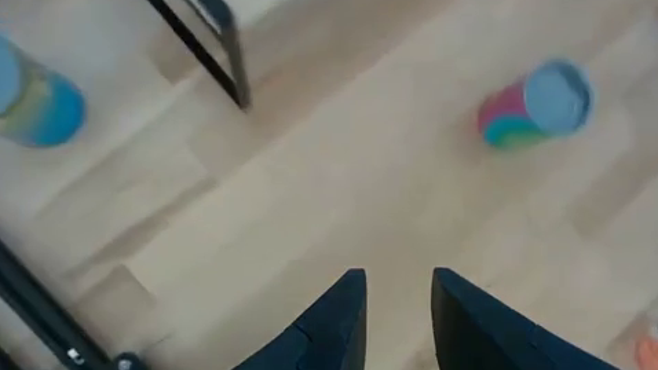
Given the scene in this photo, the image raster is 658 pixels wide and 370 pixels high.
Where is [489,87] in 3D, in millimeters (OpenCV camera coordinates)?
(162, -98, 446)

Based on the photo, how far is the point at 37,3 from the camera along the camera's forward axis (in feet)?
1.300

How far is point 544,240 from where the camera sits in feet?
1.442

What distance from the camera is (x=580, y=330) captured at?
0.436m

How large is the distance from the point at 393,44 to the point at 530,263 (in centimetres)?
25.7

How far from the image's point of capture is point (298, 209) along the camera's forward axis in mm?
411

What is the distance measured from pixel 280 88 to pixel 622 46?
0.371 m

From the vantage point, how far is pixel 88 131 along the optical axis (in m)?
0.394

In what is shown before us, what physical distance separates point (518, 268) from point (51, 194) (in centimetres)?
43.3

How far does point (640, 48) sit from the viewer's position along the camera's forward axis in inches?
18.63

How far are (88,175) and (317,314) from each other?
37.5 centimetres

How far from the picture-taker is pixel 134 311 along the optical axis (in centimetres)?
38.6

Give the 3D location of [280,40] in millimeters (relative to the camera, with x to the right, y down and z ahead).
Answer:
(-45, -133, 422)

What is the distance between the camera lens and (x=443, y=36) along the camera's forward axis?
444 mm

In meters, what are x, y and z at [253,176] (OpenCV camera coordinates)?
(-0.067, -0.007, 0.409)

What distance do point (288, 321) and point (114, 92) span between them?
0.824 feet

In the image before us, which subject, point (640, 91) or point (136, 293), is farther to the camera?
point (640, 91)

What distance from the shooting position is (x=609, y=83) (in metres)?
0.465

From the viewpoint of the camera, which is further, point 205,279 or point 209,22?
point 205,279

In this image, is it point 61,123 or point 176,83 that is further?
point 176,83

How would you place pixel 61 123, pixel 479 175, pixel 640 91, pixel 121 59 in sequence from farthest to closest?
1. pixel 640 91
2. pixel 479 175
3. pixel 121 59
4. pixel 61 123

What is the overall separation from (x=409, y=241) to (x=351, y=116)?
13.1cm

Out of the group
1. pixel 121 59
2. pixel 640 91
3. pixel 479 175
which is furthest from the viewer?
pixel 640 91
